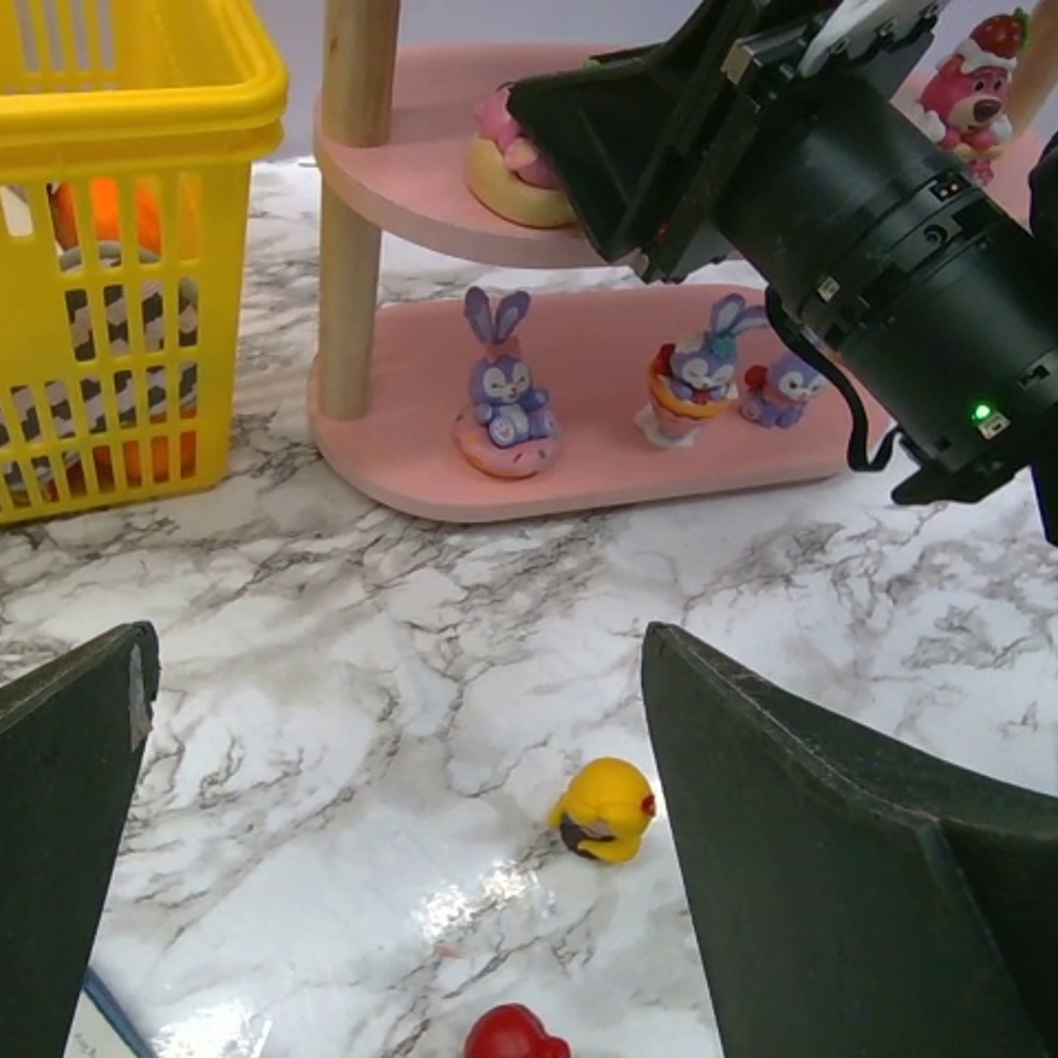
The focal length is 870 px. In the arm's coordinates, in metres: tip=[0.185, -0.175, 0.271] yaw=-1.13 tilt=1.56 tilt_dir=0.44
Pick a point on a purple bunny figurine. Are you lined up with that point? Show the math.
Purple bunny figurine: pixel (505, 397)
Spot straight below the gripper: (339, 989)
Offset right in the picture ≈ 0.071 m
Offset up in the picture ≈ 0.284 m
Picture right, in the arm's axes = (cos(yaw), sin(yaw)) = (cos(-1.13), sin(-1.13)) = (0.427, -0.904)
Picture up, in the arm's axes = (-sin(yaw), cos(yaw)) = (0.904, 0.427)
Move = offset right * picture right + offset up * picture up = 0.071 * (0.427, -0.904) + 0.284 * (0.904, 0.427) = (0.287, 0.057) m
New position = tip + move = (0.185, -0.175) + (0.287, 0.057) = (0.472, -0.118) m
Length of the move = sqrt(0.287^2 + 0.057^2) = 0.293 m
Lined up (within 0.02 m)? 0.293 >= 0.02, so no
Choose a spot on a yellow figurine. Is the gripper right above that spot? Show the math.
Yellow figurine: pixel (609, 807)
Spot straight below the gripper: (339, 989)
Offset right in the picture ≈ 0.105 m
Offset up in the picture ≈ 0.059 m
Picture right, in the arm's axes = (cos(yaw), sin(yaw)) = (cos(-1.13), sin(-1.13)) = (0.427, -0.904)
Picture up, in the arm's axes = (-sin(yaw), cos(yaw)) = (0.904, 0.427)
Move = offset right * picture right + offset up * picture up = 0.105 * (0.427, -0.904) + 0.059 * (0.904, 0.427) = (0.098, -0.070) m
New position = tip + move = (0.185, -0.175) + (0.098, -0.070) = (0.283, -0.245) m
Length of the move = sqrt(0.098^2 + (-0.070)^2) = 0.120 m
Lined up (within 0.02 m)? 0.120 >= 0.02, so no
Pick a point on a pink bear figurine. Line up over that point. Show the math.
Pink bear figurine: pixel (975, 100)
Spot straight below the gripper: (339, 989)
Offset right in the picture ≈ 0.252 m
Offset up in the picture ≈ 0.312 m
Picture right, in the arm's axes = (cos(yaw), sin(yaw)) = (cos(-1.13), sin(-1.13)) = (0.427, -0.904)
Picture up, in the arm's axes = (-sin(yaw), cos(yaw)) = (0.904, 0.427)
Move = offset right * picture right + offset up * picture up = 0.252 * (0.427, -0.904) + 0.312 * (0.904, 0.427) = (0.390, -0.095) m
New position = tip + move = (0.185, -0.175) + (0.390, -0.095) = (0.575, -0.270) m
Length of the move = sqrt(0.390^2 + (-0.095)^2) = 0.401 m
Already lined up (within 0.02 m)? 0.401 >= 0.02, so no
